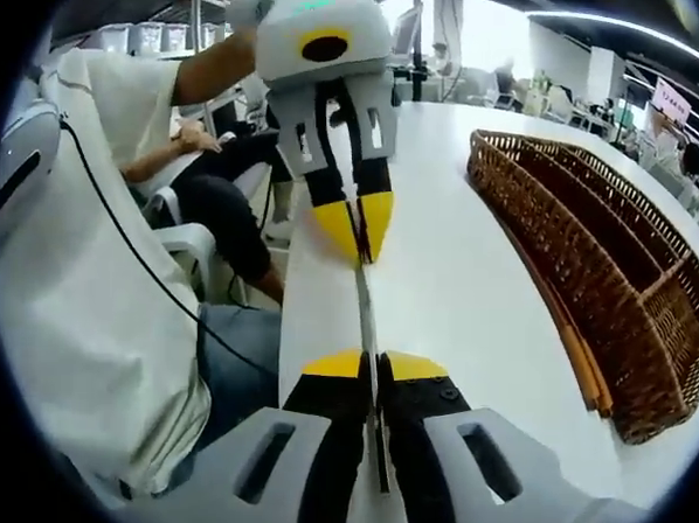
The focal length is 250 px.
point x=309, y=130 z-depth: 14 cm.
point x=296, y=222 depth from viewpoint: 21 cm.
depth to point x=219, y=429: 26 cm.
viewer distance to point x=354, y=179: 15 cm.
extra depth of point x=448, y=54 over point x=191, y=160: 165 cm.
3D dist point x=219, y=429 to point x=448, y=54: 412 cm.
